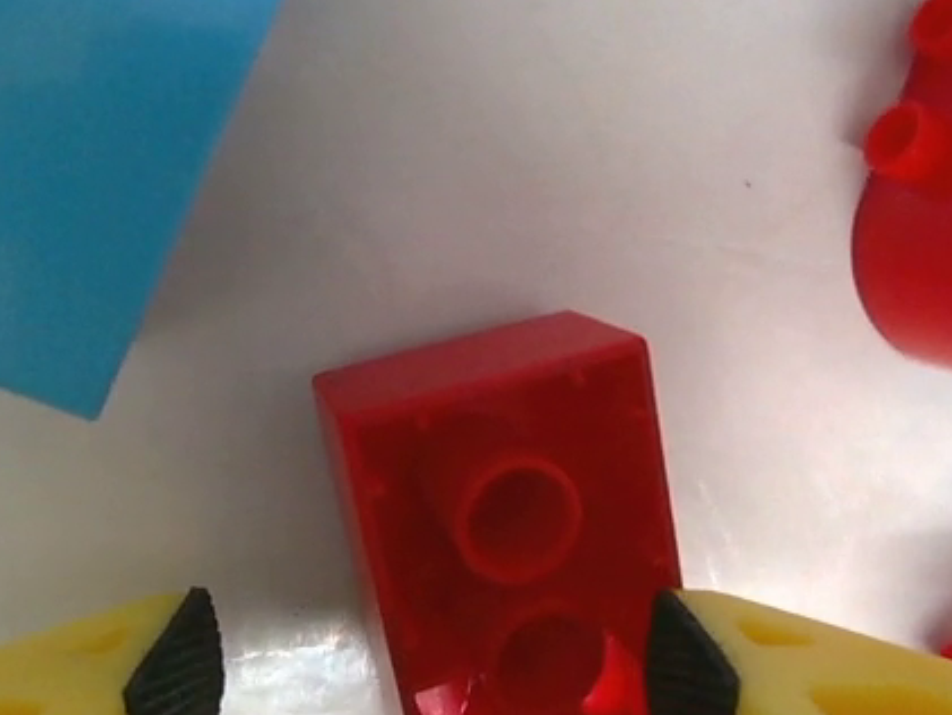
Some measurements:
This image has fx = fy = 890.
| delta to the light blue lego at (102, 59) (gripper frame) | 2 cm to the left; 6 cm up; 0 cm back |
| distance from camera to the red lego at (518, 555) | 9 cm |
